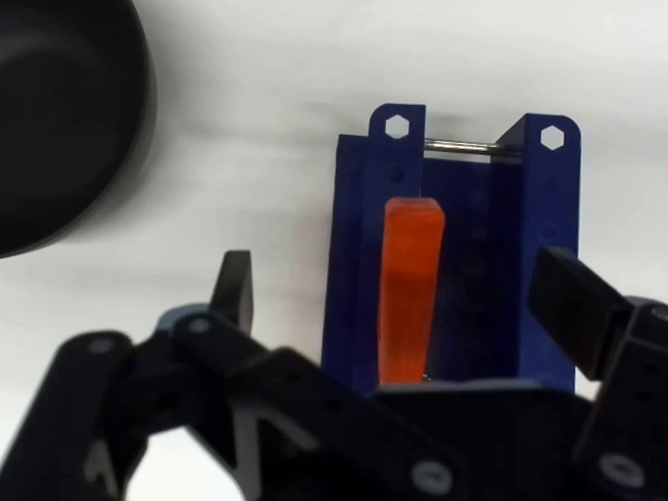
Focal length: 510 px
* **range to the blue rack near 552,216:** 0.23 meters
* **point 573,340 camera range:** 0.14 meters
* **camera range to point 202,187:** 0.30 meters
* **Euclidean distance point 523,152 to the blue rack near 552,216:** 0.03 meters
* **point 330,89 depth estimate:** 0.31 meters
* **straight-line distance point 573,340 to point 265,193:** 0.20 meters
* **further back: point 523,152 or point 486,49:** Point 486,49
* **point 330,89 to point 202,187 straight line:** 0.10 meters
